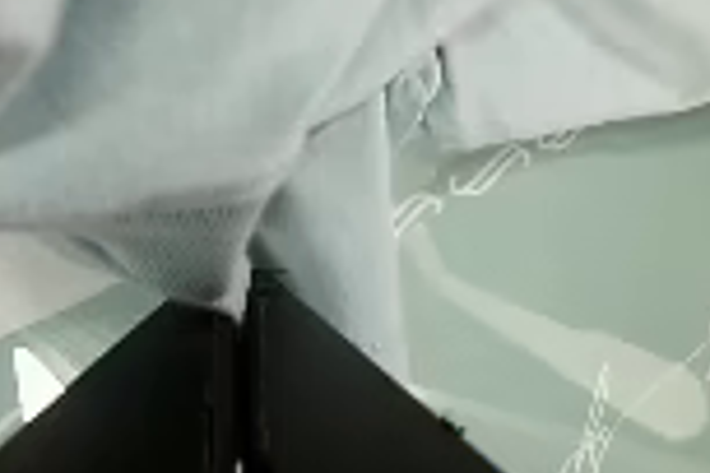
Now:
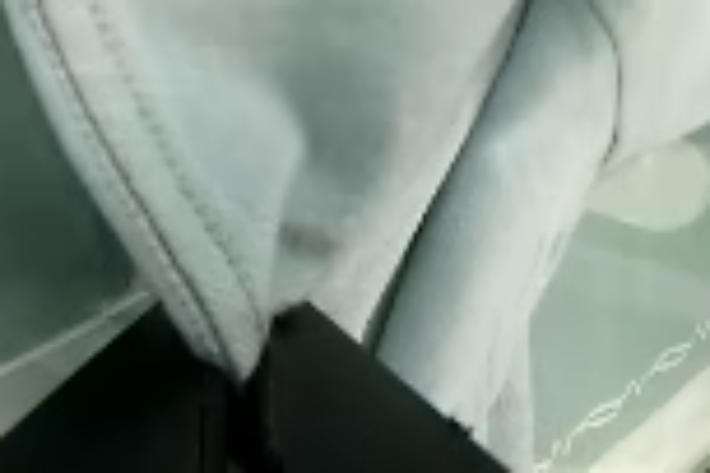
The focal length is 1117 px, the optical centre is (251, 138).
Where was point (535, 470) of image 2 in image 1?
out of view
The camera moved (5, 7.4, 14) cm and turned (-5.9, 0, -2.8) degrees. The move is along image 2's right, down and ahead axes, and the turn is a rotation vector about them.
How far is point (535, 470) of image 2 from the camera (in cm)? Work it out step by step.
In image 1: out of view, so can't triangulate
Estimated depth ≈ 28.4 cm
